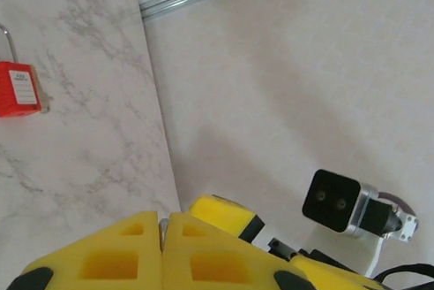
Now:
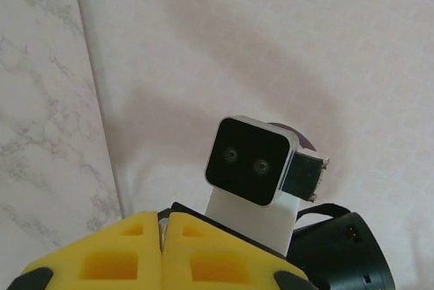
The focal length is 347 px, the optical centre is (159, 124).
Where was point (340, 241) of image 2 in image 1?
moved
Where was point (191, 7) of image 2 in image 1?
[255, 50]
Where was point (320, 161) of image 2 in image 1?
[389, 206]
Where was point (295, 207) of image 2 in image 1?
moved
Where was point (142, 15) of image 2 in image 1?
[207, 59]
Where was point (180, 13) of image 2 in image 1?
[244, 56]
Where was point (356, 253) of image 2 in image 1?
moved
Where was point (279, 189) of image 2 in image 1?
moved
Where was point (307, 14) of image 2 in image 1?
[375, 51]
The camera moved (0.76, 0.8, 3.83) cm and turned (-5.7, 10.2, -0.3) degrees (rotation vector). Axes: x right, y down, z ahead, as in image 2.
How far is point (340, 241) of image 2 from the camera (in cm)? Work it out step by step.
In image 1: it moved, so can't triangulate
Depth by eye ≈ 23.0 cm
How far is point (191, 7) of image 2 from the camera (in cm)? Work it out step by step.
In image 1: (255, 50)
Lens distortion: small
With the camera's turn undone = (255, 50) rotated by (5.7, -10.2, 0.3) degrees = (193, 16)
Disparity in y = 16 − 7 = 9 px, too small to triangulate
Depth by eye ≈ 76.4 cm
